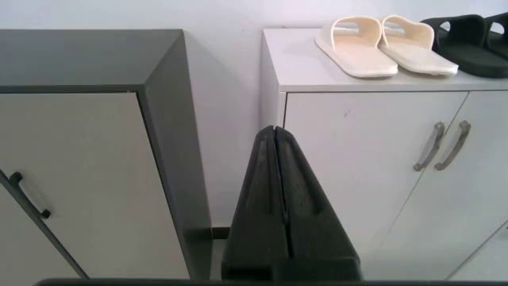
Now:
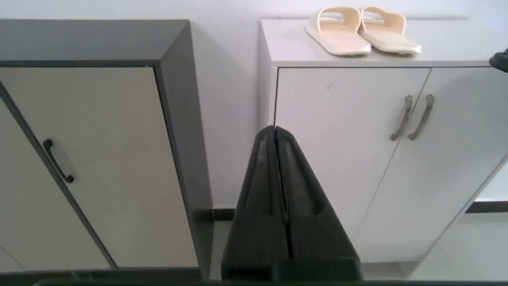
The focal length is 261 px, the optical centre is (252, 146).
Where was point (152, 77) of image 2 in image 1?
[135, 102]
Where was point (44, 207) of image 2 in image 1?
[18, 243]
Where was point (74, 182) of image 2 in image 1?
[51, 217]
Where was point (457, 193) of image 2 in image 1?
[484, 223]
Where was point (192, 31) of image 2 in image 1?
[186, 41]
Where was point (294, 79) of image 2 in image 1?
[305, 103]
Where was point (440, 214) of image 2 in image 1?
[463, 244]
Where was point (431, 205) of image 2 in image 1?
[453, 234]
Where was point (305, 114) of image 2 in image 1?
[317, 143]
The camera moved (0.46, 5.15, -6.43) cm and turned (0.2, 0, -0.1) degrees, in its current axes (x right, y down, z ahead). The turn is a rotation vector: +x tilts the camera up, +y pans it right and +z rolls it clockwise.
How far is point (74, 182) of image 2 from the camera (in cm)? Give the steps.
In image 1: (51, 217)
Lens distortion: small
Corrected for the turn = (51, 217) rotated by (-0.2, 0, 0.1) degrees = (51, 218)
Parallax in y = 218 - 182 = 36 px
Pixels from centre = 218 - 146 = 72 px
Depth = (focal length * move down - pixels from centre * move ahead) / parallax = (261 * 5.15 - 72 * (-6.43)) / 36 = (1344.15 - (-462.96)) / 36 = 1807.11 / 36 = 50.2 cm
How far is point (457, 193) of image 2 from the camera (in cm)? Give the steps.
In image 1: (484, 223)
Lens distortion: small
Corrected for the turn = (484, 223) rotated by (-0.2, 0, 0.1) degrees = (484, 224)
Parallax in y = 224 - 193 = 31 px
Pixels from centre = 224 - 146 = 78 px
Depth = (focal length * move down - pixels from centre * move ahead) / parallax = (261 * 5.15 - 78 * (-6.43)) / 31 = (1344.15 - (-501.54)) / 31 = 1845.69 / 31 = 59.5 cm
